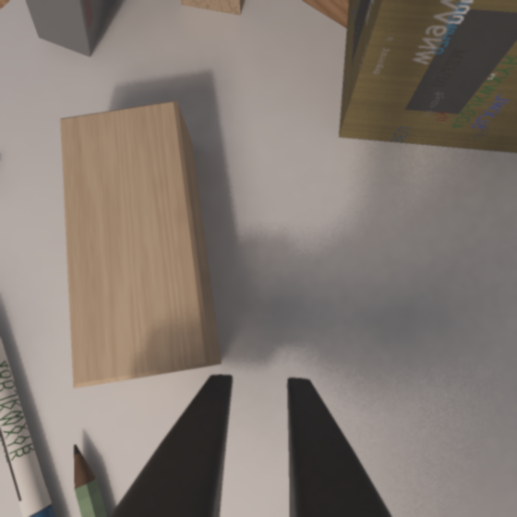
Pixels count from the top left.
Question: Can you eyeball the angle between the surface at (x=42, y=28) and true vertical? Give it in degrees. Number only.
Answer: 0

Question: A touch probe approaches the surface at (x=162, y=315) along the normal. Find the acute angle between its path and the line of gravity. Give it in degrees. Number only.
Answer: 0

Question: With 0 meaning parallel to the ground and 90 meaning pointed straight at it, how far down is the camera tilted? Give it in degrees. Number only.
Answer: 77

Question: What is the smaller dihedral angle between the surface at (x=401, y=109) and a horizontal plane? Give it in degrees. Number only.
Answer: 90

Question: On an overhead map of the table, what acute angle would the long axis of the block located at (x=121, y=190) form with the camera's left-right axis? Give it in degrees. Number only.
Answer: 81

